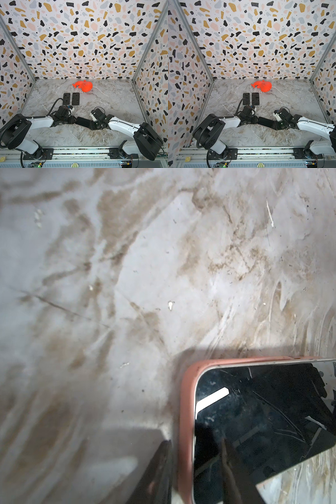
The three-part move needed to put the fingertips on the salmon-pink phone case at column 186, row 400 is 0.4 cm left, 2.3 cm up and 1.0 cm forward.
